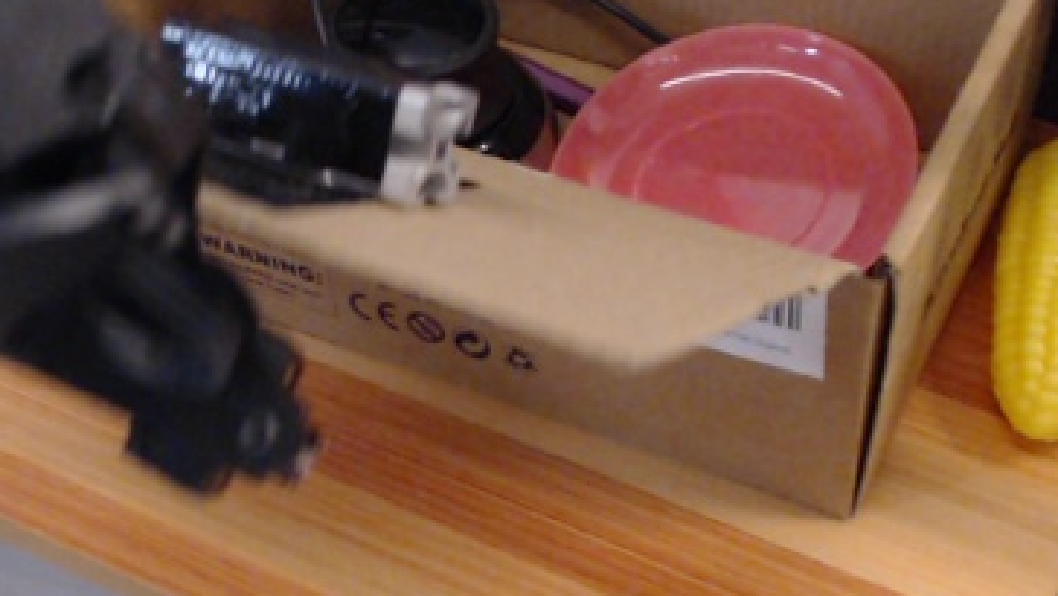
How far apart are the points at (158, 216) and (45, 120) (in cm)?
2.1
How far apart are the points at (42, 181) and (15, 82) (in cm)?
1.2
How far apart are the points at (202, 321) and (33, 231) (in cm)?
8.0
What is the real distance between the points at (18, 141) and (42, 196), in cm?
0.9
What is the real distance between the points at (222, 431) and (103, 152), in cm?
7.5
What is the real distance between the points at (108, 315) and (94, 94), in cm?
8.2
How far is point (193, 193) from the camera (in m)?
0.27
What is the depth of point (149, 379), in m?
0.26
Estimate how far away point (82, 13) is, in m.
0.20
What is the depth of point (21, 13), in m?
0.19
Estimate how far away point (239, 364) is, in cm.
26.4
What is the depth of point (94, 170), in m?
0.20
